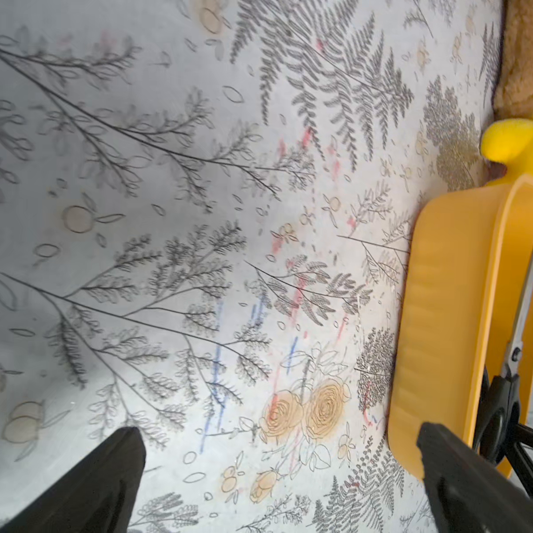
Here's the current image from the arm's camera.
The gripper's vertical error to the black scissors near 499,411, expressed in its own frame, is 9.1 centimetres down.
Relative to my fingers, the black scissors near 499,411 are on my right.
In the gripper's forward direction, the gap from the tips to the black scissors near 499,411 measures 8.3 centimetres.
